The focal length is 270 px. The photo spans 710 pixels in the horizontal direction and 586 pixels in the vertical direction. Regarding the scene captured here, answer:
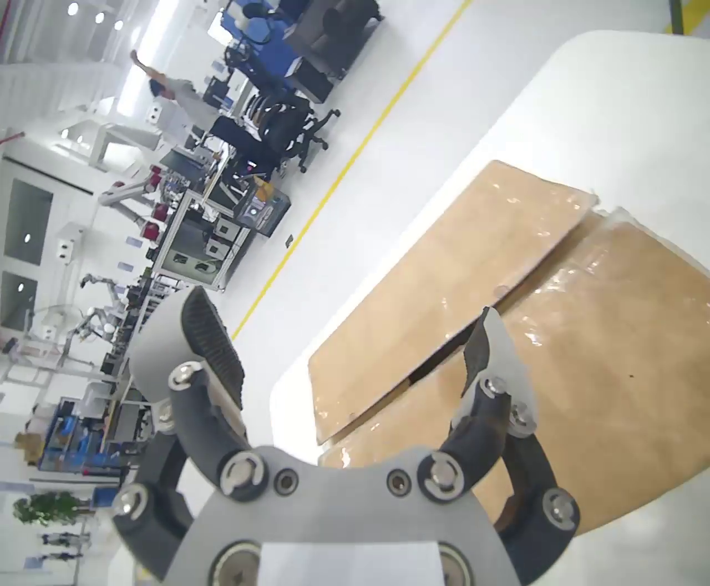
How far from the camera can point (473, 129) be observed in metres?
1.273

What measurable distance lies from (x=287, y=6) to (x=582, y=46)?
3.196 m

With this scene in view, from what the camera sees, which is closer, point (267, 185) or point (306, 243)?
point (306, 243)

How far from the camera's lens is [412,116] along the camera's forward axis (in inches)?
66.15

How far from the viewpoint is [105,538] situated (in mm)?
3915

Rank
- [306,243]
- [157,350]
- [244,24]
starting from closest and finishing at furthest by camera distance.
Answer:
1. [157,350]
2. [306,243]
3. [244,24]

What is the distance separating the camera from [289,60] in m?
3.131

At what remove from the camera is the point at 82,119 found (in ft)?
16.570

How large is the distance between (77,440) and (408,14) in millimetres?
7507

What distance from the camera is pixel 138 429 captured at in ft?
15.159

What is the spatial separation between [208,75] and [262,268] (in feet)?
15.671

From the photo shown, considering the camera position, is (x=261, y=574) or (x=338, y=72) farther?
(x=338, y=72)

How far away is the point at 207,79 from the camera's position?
15.838ft

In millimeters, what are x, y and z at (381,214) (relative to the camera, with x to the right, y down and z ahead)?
(209, -493, 1603)

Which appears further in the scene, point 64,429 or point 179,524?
point 64,429

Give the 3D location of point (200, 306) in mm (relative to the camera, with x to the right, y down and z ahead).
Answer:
(-53, 4, 95)

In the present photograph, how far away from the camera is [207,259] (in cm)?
341.1

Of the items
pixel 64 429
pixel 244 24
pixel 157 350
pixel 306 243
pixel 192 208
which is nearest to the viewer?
pixel 157 350

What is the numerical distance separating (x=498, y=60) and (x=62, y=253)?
788.0 centimetres

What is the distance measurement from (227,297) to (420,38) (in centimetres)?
326.3

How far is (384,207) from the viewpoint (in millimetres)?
1599

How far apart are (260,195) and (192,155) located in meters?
1.101

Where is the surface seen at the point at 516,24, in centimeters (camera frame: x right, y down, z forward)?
(90.2, -144.2, 126.2)
